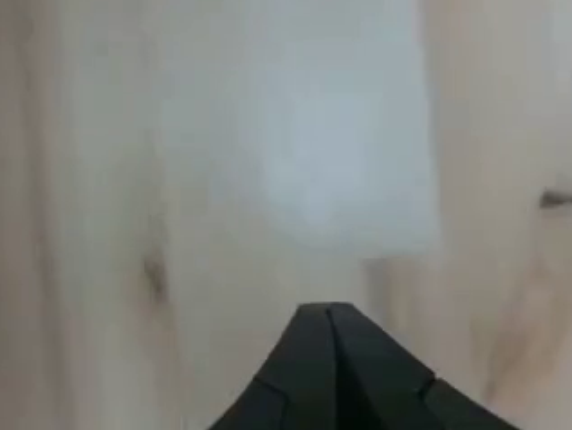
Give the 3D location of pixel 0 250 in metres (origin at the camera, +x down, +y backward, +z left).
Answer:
(0.008, -0.133, 0.066)

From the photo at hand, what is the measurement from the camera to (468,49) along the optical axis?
0.499 feet

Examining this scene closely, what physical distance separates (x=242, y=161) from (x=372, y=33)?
0.046m

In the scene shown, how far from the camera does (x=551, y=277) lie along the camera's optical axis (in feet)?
0.507

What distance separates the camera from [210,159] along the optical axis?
5.57 inches

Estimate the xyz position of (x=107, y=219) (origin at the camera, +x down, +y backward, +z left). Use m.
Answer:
(0.001, -0.137, 0.042)

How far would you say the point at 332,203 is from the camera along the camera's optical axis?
0.478 feet

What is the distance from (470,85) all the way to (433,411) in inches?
4.19

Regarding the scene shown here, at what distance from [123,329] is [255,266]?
3.5cm

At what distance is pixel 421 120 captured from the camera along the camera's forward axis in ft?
0.491

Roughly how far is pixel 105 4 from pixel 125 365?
0.281ft

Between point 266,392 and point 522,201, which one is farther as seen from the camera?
point 522,201

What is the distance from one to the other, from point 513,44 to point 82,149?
0.366 feet

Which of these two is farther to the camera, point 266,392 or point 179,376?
point 179,376

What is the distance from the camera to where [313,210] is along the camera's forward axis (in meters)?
0.145

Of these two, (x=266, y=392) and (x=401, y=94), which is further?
(x=401, y=94)

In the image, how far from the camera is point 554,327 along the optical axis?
154mm

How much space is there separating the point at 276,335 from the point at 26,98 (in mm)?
81

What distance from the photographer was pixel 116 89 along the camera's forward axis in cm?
13.8

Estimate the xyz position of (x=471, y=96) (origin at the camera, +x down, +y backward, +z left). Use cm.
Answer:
(-3.0, -15.2, -4.7)

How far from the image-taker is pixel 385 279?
14.8 centimetres
